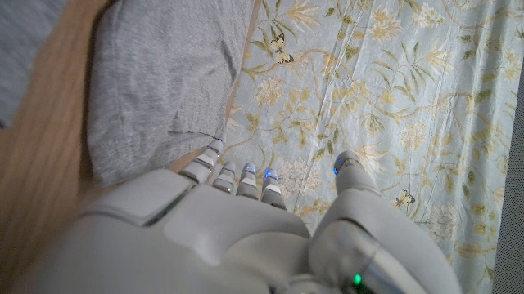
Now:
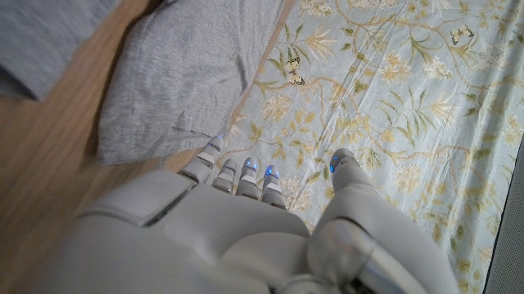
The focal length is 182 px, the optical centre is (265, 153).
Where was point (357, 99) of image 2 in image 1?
[350, 65]
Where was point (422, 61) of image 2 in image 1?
[411, 11]
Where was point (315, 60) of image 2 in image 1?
[301, 32]
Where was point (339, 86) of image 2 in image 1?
[329, 55]
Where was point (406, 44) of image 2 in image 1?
out of view
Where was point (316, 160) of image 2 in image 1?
[319, 137]
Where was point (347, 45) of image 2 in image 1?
[331, 9]
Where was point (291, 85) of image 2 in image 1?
[280, 65]
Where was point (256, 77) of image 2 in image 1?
[243, 64]
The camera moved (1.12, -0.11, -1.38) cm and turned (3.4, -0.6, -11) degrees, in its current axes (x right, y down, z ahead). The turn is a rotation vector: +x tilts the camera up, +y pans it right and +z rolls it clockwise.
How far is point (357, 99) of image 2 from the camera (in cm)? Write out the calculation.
Same point in image 1: (350, 65)
Lens distortion: small, but non-square pixels can throw off triangulation
Estimated depth: about 55.1 cm
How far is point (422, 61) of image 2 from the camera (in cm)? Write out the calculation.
Same point in image 1: (411, 11)
Lens distortion: small, but non-square pixels can throw off triangulation
Estimated depth: about 58.0 cm
